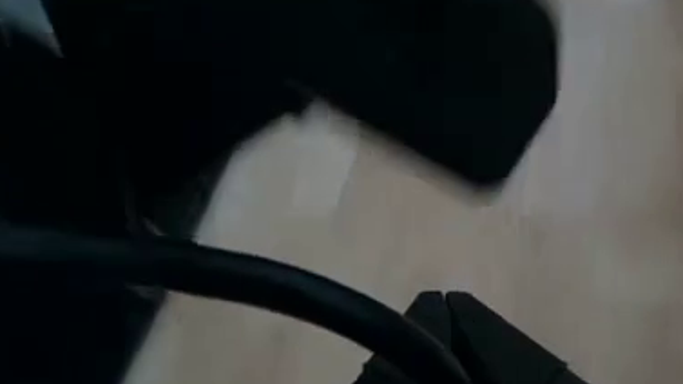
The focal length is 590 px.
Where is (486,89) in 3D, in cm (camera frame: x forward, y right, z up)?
(7.1, 1.8, 1.2)

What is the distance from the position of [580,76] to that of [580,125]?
0.046 metres

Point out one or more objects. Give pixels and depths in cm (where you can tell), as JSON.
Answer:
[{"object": "free stretch", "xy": [259, 279], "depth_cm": 7.0}, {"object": "cord", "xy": [413, 354]}]

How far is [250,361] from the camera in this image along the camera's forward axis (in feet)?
1.183

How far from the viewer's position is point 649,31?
387 millimetres

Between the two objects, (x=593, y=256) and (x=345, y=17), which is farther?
(x=593, y=256)

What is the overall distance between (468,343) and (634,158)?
29.5cm

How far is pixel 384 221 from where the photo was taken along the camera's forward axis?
15.16 inches

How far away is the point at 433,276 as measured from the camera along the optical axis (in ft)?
1.118

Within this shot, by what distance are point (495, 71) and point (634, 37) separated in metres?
0.380

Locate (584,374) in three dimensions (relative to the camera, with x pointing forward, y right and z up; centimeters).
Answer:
(26.6, 11.4, -8.6)

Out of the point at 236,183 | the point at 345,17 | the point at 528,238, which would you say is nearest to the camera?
the point at 345,17

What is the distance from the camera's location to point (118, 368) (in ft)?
1.338

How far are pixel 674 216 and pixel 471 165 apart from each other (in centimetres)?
27.1

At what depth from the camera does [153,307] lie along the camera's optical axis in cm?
42.8

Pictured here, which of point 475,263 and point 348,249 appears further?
point 348,249

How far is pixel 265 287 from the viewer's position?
0.070m

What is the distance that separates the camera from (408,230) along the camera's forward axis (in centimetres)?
37.1
